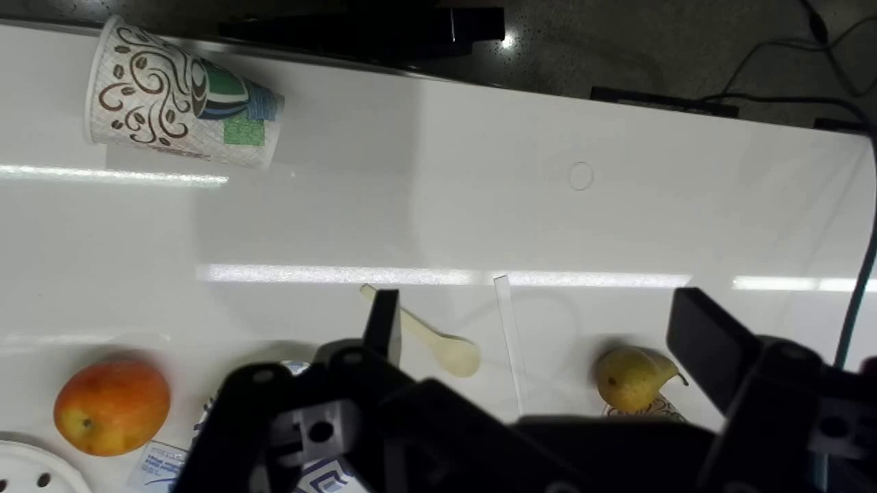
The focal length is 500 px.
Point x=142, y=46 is 70 millimeters above the table.
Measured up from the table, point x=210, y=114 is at 64 millimeters.
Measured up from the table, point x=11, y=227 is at 0 millimeters.
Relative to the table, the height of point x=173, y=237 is 0 millimeters.
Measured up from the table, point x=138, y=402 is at 51 millimeters.
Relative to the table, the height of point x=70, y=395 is 47 millimeters.
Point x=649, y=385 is 55 millimeters above the table.
